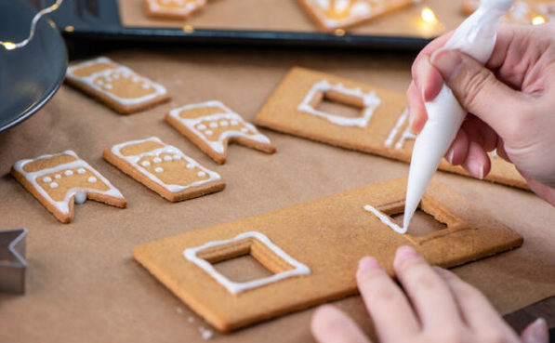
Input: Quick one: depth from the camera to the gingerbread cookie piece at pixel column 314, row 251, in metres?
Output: 0.577 m.
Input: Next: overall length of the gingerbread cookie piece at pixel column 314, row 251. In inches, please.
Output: Maybe 7.5 in.
